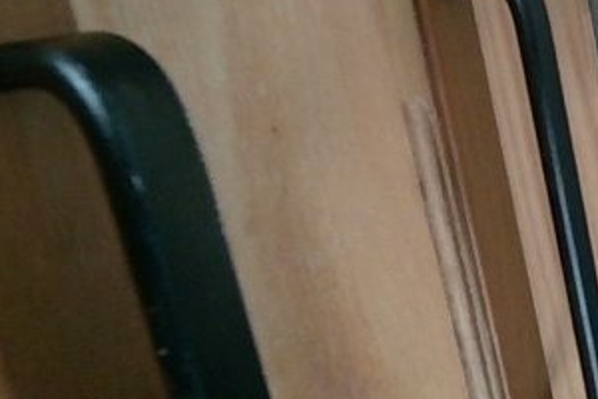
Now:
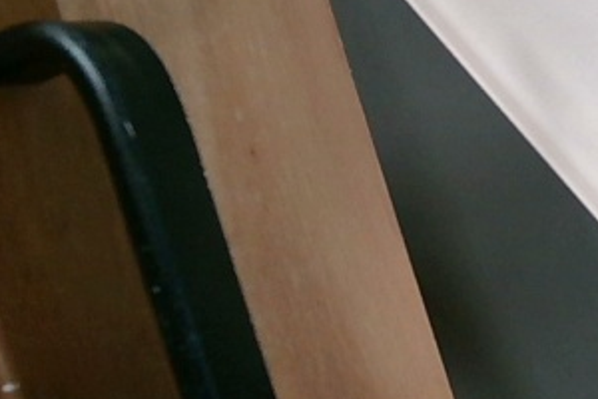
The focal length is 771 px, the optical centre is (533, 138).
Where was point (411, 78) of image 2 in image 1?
out of view
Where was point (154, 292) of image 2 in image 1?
on the gripper
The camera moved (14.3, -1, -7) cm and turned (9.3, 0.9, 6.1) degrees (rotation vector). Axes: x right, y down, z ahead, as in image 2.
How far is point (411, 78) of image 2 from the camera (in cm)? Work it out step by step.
Same point in image 1: out of view, so can't triangulate
Estimated depth ≈ 41.1 cm
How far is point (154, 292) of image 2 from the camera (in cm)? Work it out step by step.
Same point in image 1: it moves with the camera, so can't triangulate
Estimated depth ≈ 11.2 cm
